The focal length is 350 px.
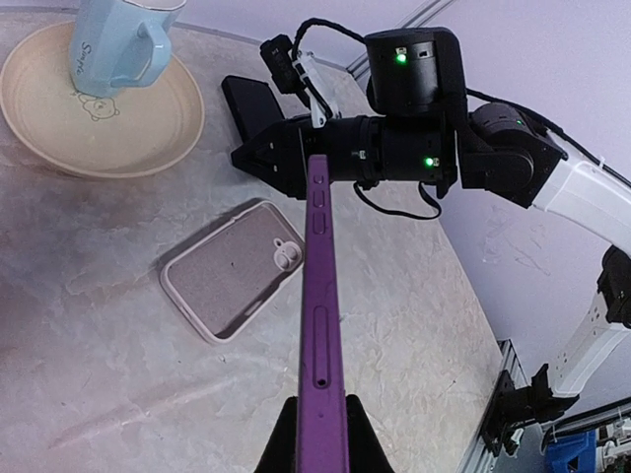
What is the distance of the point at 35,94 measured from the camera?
21.1cm

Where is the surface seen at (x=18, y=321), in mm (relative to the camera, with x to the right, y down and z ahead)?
(-186, 53, 156)

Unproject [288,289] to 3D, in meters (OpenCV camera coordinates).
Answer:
(-0.027, 0.049, 0.328)

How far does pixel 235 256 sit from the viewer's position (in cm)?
30.2

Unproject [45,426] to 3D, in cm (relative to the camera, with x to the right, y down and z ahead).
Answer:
(-16.1, 11.3, 14.1)

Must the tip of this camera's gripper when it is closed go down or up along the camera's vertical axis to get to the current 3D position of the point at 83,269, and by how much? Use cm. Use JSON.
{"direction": "up", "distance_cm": 2.8}

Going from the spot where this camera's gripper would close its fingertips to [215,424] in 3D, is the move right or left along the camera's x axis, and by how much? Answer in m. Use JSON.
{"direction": "left", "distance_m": 0.074}

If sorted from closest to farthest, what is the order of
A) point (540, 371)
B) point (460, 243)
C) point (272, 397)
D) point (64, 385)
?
point (64, 385), point (272, 397), point (540, 371), point (460, 243)

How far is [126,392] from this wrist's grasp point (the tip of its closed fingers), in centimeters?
16.5

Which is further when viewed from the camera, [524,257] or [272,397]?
[524,257]

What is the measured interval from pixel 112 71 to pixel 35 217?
0.428 feet

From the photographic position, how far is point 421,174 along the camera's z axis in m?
0.266

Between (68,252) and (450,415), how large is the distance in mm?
480

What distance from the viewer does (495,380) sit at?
1.847 feet

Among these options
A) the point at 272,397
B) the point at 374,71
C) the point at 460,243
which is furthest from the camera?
the point at 460,243

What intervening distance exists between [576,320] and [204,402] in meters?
0.744

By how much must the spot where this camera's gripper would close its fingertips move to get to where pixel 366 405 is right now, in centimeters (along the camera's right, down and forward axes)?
(4.9, 12.1, 23.2)

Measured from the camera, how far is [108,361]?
190mm

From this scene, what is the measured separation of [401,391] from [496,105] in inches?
12.49

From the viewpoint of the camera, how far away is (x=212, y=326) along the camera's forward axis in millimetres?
256

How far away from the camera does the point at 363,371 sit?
34.6cm

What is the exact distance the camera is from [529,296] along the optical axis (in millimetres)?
654

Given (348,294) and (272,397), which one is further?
(348,294)

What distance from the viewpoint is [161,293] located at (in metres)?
0.239

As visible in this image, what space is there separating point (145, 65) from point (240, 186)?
16.1 cm

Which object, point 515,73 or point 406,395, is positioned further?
point 515,73

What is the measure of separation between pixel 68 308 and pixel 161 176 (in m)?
0.142
